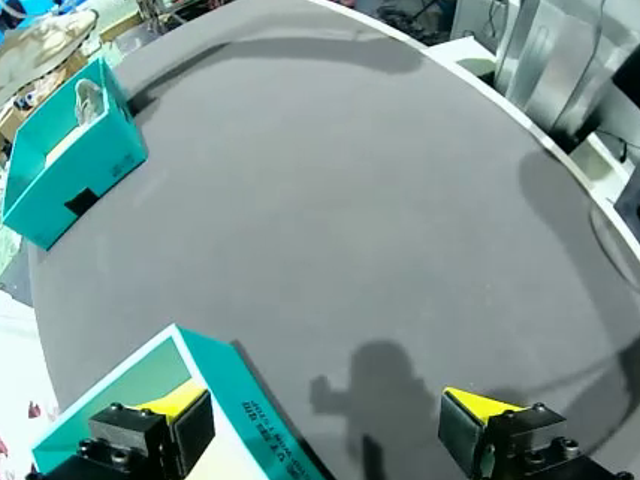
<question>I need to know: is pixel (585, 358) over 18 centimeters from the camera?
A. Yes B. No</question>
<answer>A</answer>
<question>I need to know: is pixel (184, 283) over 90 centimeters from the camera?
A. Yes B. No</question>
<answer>B</answer>
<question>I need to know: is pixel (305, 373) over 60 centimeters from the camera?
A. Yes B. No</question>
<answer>B</answer>
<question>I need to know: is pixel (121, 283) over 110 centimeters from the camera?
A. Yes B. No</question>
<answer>B</answer>
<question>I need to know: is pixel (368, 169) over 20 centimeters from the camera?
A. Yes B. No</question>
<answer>A</answer>
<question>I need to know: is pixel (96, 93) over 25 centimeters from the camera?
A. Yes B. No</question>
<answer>A</answer>
